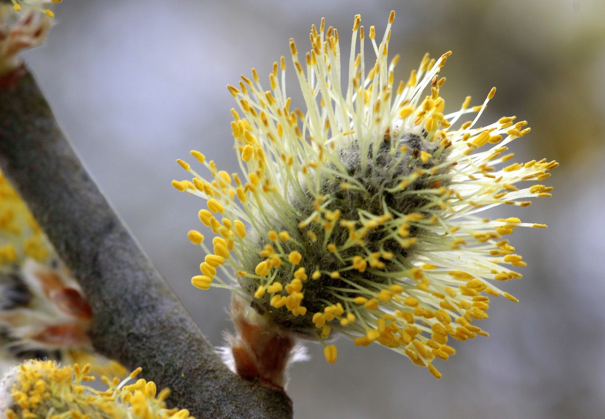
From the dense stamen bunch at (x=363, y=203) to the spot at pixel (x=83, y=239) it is 2.0 cm.
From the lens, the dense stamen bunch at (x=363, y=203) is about 5.4 cm away.
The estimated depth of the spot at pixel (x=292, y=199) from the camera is 5.5 cm.
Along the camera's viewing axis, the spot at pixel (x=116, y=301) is 5.8 cm out.
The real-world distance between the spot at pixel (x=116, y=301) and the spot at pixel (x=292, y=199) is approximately 1.4 cm.
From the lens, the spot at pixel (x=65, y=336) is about 6.2 cm away.
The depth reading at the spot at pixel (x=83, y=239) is 6.0 cm.
